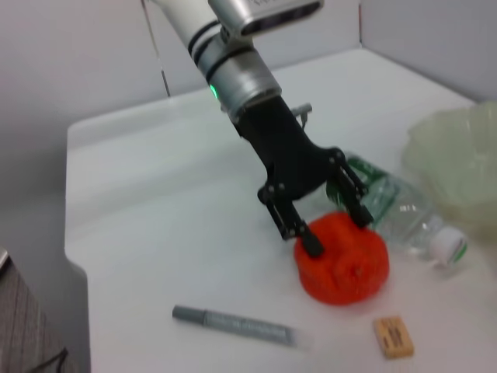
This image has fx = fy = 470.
the on-screen vertical direction for getting the eraser at (390, 330) to the bottle at (408, 221) is up
With the camera unmoved, the horizontal direction the eraser at (390, 330) must move in to be centred is left.
